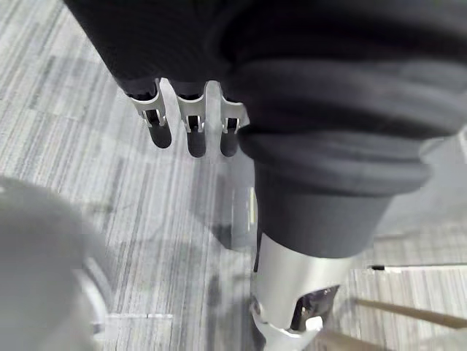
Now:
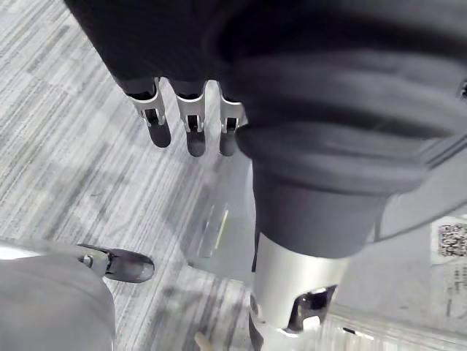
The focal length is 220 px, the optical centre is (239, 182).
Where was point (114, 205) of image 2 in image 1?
[146, 212]
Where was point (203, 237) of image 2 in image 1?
[232, 219]
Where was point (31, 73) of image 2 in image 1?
[34, 108]
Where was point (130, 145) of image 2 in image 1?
[143, 154]
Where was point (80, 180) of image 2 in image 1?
[109, 196]
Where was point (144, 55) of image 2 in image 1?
on the gripper
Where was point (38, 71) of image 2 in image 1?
[39, 105]
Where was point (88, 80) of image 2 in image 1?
[88, 104]
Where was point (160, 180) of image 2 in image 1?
[179, 180]
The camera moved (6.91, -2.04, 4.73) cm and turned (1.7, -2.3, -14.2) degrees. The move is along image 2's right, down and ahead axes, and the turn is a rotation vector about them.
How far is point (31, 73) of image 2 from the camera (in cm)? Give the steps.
In image 1: (34, 108)
Lens distortion: small
With the camera's turn undone = (34, 108) rotated by (-1.7, 2.3, 14.2) degrees = (74, 73)
Shift in x = 74 − 31 = 43 px
Pixels from centre = 74 − 239 = -165 px
Depth = (focal length × move right − pixels from centre × move ahead) ÷ shift = (220 × 6.91 − (-165) × 4.73) ÷ 43 = (1520.2 − (-780.45)) ÷ 43 = 2300.65 ÷ 43 = 53.5 cm
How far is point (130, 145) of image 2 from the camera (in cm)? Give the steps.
In image 1: (143, 154)
Lens distortion: small
With the camera's turn undone = (143, 154) rotated by (-1.7, 2.3, 14.2) degrees = (162, 140)
Shift in x = 162 − 130 = 32 px
Pixels from centre = 162 − 239 = -77 px
Depth = (focal length × move right − pixels from centre × move ahead) ÷ shift = (220 × 6.91 − (-77) × 4.73) ÷ 32 = (1520.2 − (-364.21)) ÷ 32 = 1884.41 ÷ 32 = 58.9 cm
